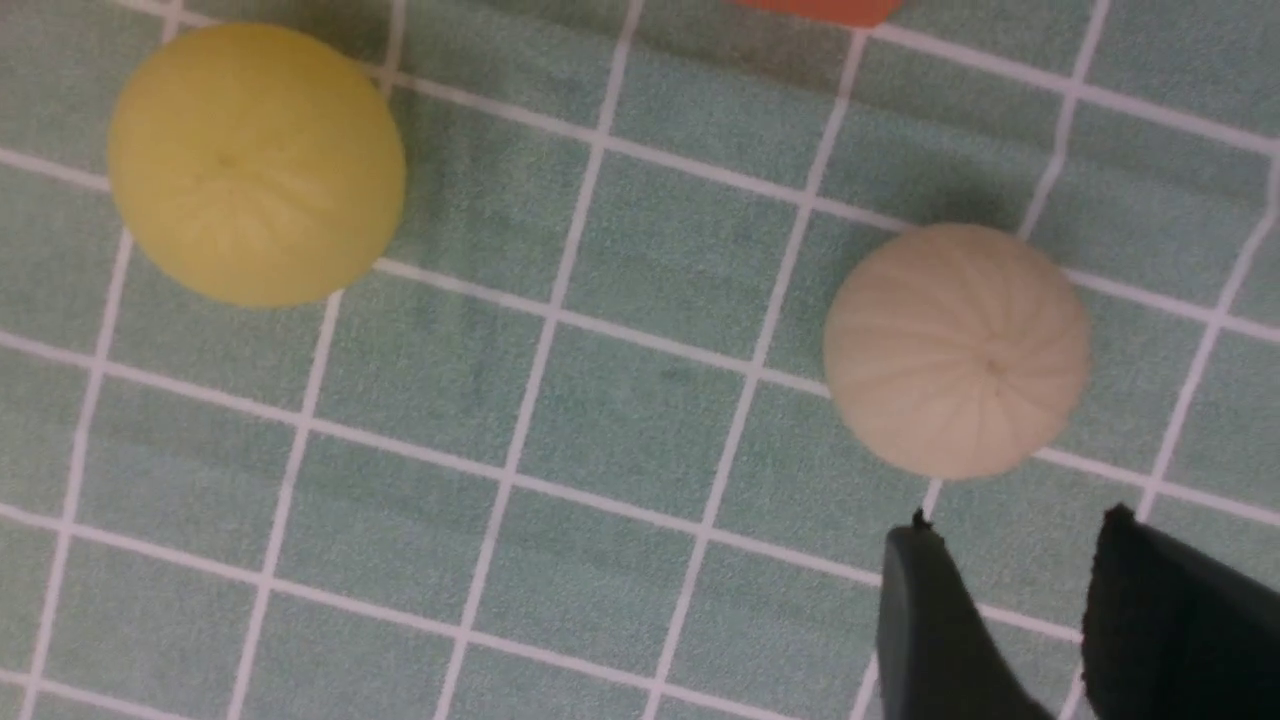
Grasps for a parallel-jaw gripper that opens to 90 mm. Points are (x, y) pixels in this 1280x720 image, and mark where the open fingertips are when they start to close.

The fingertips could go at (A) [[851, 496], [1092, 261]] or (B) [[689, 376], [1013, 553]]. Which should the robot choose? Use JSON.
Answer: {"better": "A", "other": "slips"}

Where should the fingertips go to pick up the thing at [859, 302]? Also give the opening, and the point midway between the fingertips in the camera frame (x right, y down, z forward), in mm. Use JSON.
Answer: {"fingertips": [[870, 503], [995, 181]], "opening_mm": 73, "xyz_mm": [58, -6, 195]}

